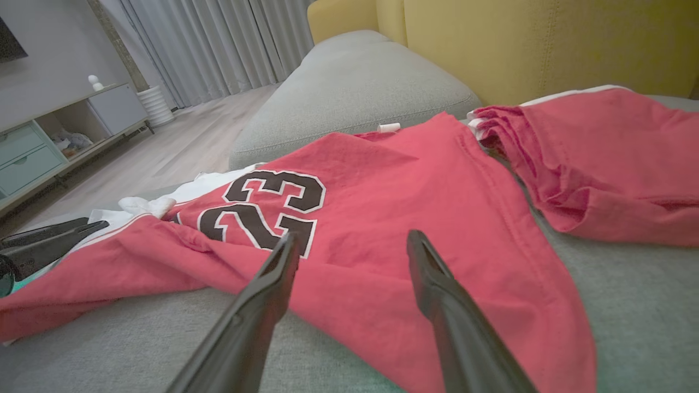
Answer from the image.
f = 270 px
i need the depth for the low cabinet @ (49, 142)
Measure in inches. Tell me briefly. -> Close to 65.0 in.
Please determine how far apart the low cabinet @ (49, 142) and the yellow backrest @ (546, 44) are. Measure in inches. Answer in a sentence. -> I get 102.0 in.
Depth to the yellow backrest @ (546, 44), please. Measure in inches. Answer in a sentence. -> It's roughly 15.8 in from the lens.
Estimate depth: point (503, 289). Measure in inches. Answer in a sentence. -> I'd say 5.1 in.
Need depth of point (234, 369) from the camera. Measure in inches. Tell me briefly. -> Looks like 2.4 in.
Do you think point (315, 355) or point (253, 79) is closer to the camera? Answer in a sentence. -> Point (315, 355) is closest.
